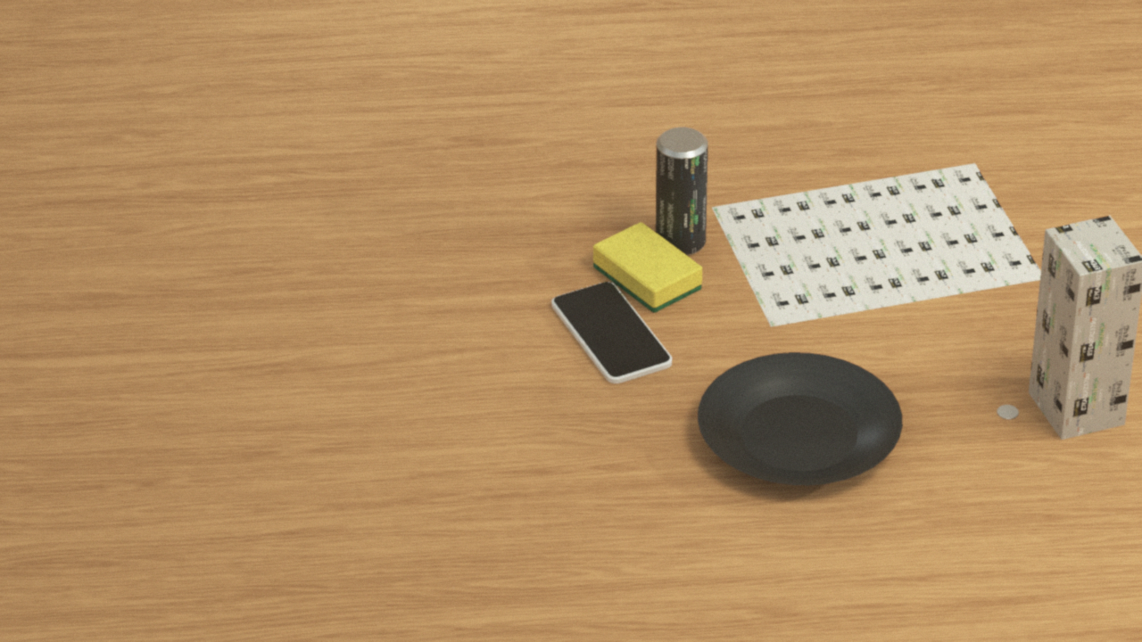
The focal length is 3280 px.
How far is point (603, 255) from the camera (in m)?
3.382
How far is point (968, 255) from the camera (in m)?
3.419
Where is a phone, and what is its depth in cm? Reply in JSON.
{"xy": [611, 333], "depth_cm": 331.2}
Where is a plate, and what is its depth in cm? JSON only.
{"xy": [799, 418], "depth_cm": 321.2}
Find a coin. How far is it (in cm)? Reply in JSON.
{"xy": [1007, 412], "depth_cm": 321.9}
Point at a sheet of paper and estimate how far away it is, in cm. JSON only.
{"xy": [875, 244], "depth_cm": 343.5}
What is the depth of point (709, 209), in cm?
348.7
